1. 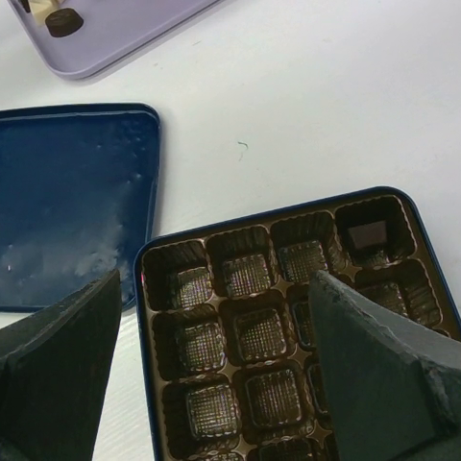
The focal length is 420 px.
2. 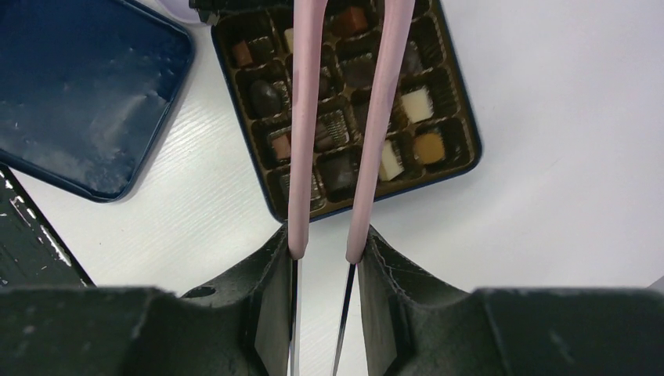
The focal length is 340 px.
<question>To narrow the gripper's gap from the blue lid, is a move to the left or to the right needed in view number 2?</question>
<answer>Left.</answer>
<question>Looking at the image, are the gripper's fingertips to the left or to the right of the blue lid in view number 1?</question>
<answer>Right.</answer>
